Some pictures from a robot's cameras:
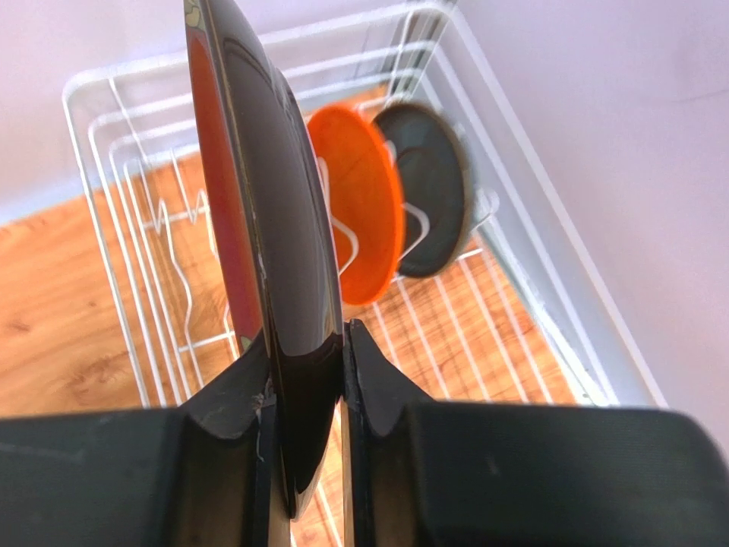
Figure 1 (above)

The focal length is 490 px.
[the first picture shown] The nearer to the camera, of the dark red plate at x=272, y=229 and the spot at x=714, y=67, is the dark red plate at x=272, y=229.
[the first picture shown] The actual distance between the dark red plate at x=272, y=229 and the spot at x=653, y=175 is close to 334 millimetres.
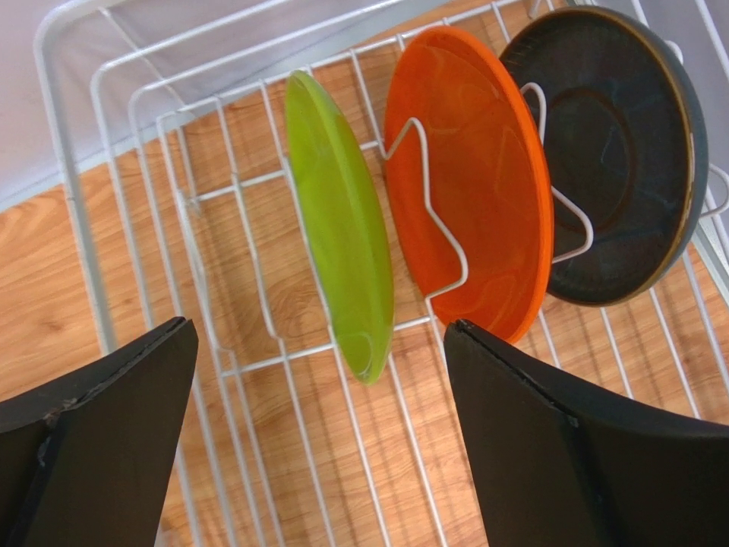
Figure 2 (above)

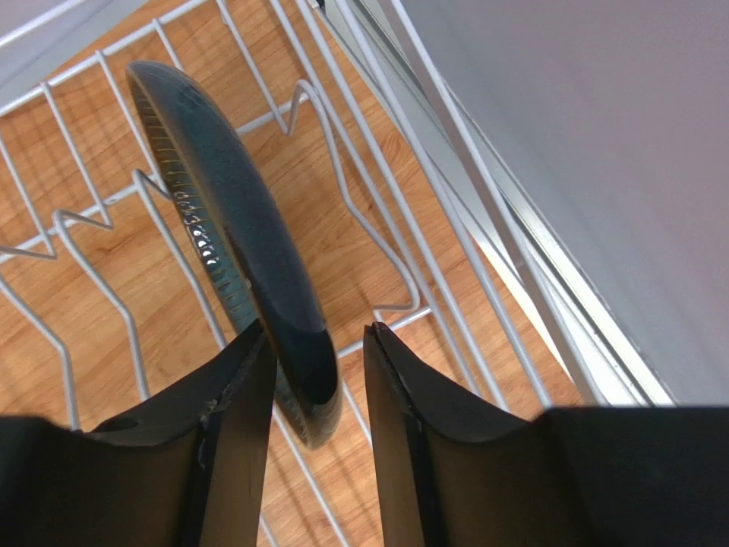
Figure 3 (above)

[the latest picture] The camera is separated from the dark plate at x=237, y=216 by 103 millimetres.
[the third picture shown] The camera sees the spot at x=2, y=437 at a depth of 32 millimetres.
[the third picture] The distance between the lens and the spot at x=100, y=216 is 231 millimetres.
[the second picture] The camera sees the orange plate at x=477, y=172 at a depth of 221 millimetres.
